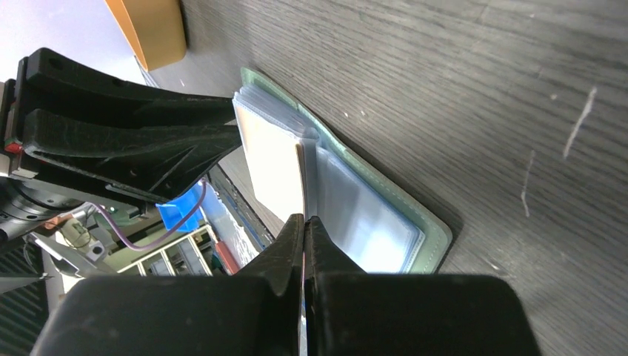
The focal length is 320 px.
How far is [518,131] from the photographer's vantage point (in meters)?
0.081

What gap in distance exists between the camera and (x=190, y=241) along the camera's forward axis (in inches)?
181.85

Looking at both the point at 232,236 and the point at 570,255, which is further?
the point at 232,236

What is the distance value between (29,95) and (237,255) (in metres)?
0.628

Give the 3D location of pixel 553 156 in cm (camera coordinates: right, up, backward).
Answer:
(5.9, 0.6, -7.7)

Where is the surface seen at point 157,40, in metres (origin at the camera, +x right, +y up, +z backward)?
(-0.132, 0.122, -0.274)

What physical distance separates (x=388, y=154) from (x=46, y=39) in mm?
779

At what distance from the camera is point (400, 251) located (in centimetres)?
13.6

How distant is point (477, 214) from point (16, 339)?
14.734 ft

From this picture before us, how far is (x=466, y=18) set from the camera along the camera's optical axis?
0.079m

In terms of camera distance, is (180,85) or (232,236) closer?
(180,85)

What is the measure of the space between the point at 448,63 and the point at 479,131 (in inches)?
0.83

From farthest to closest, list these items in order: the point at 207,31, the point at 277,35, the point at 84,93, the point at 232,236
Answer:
the point at 232,236
the point at 207,31
the point at 84,93
the point at 277,35

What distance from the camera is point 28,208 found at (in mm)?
208

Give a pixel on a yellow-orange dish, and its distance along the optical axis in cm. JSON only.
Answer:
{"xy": [148, 30], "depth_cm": 26.2}

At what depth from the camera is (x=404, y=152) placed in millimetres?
120

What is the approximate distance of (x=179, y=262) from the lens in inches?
177.42

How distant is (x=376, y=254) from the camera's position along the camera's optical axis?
0.495ft
